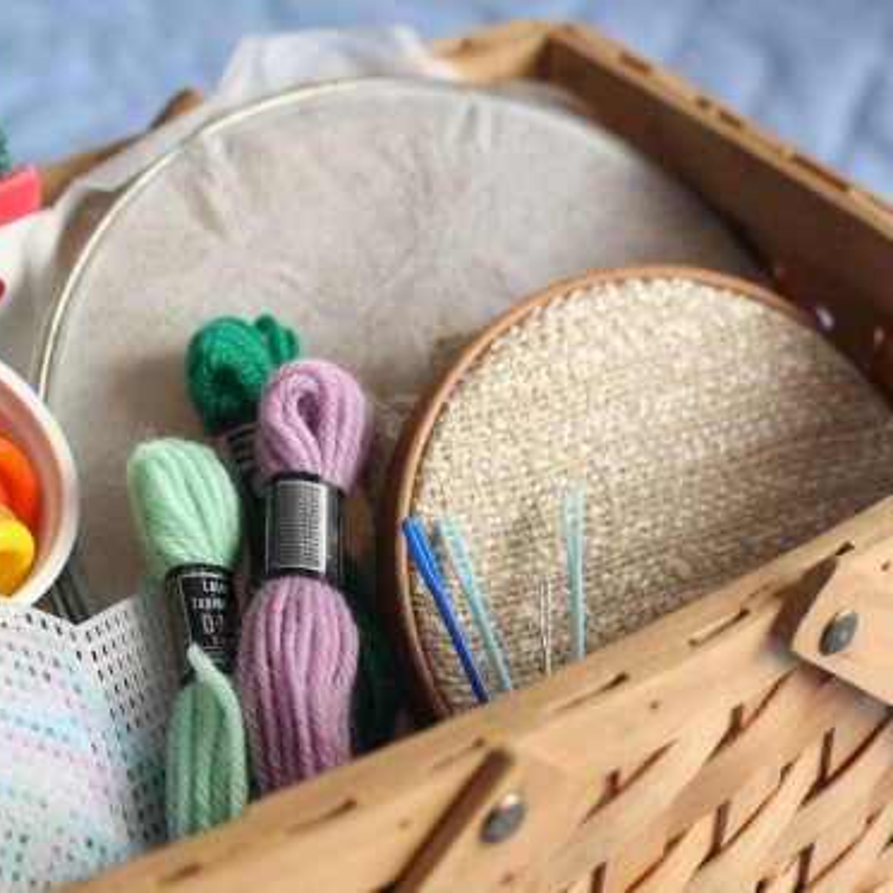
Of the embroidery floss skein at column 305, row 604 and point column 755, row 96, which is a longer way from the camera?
point column 755, row 96
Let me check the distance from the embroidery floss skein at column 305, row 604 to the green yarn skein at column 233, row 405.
10.4 cm
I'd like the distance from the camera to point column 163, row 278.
102.4 cm
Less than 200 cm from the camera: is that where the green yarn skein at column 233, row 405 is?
yes
